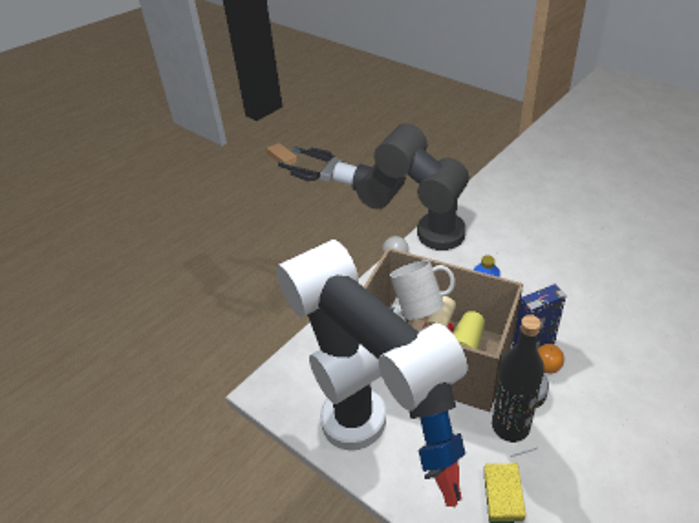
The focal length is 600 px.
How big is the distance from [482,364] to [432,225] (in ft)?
1.65

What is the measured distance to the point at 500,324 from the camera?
1290 millimetres

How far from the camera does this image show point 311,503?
2.05m

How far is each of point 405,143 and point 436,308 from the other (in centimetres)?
43.3

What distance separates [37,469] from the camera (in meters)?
2.24

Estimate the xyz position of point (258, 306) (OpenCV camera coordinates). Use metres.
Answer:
(-0.381, 0.189, 2.697)

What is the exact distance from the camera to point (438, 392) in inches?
35.26

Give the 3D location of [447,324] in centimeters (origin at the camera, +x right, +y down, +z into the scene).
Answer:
(20.2, 12.9, 122.1)

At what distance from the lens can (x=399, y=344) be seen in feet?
3.01

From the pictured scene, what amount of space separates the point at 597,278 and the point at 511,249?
226 millimetres

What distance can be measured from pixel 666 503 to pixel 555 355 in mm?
322

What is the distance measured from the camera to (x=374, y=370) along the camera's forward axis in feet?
3.43

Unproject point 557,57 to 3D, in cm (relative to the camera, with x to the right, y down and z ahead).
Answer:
(89.5, -88.0, 242.9)

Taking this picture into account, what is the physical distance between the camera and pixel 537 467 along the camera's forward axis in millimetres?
1093

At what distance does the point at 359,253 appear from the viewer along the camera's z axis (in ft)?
9.49

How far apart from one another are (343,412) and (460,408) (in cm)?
24.2

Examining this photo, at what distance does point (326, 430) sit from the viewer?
3.780 ft

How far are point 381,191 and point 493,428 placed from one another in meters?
0.67
